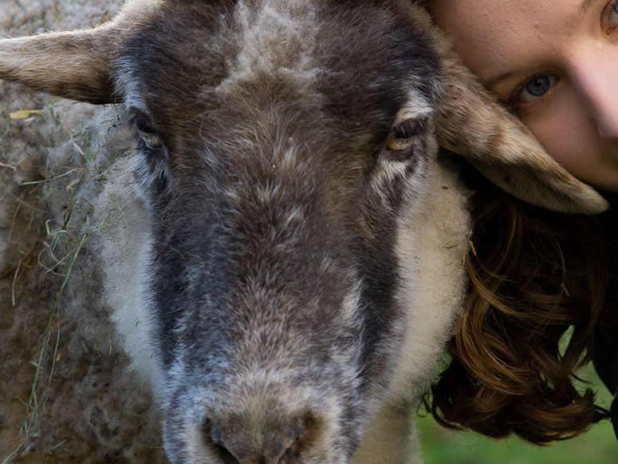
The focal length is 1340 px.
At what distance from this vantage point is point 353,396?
1.95 m

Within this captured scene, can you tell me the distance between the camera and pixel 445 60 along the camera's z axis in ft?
7.08

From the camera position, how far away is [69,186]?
2296mm

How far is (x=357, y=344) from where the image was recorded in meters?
1.97

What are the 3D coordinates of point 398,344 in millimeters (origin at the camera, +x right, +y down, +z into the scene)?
(142, 178, 2124)

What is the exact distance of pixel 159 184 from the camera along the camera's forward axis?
2101mm

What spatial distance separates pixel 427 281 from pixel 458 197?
0.54ft

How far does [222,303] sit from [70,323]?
47 centimetres

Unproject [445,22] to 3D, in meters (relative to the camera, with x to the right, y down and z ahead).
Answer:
(0.23, -0.35, 2.22)

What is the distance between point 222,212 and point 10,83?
0.65 meters

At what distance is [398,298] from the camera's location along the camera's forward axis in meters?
2.11

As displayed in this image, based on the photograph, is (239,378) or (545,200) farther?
(545,200)

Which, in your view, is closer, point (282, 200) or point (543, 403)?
point (282, 200)

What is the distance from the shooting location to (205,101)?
6.57 feet

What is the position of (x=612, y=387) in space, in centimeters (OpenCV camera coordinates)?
(61, 31, 267)

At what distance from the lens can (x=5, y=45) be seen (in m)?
2.18

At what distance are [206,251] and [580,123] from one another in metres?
0.66

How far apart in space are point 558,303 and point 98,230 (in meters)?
0.81

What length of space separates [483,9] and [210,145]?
516 millimetres

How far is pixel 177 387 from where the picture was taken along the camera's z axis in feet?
6.32

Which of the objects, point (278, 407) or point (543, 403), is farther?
point (543, 403)
